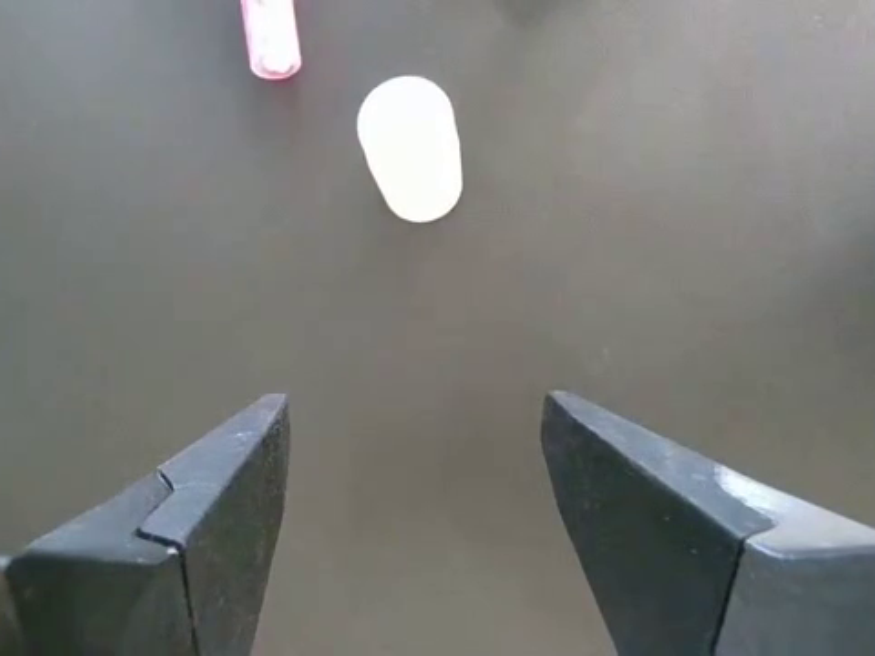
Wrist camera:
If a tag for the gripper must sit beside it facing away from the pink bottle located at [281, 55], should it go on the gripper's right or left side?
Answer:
Right.
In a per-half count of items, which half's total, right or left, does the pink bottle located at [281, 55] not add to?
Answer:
Right.
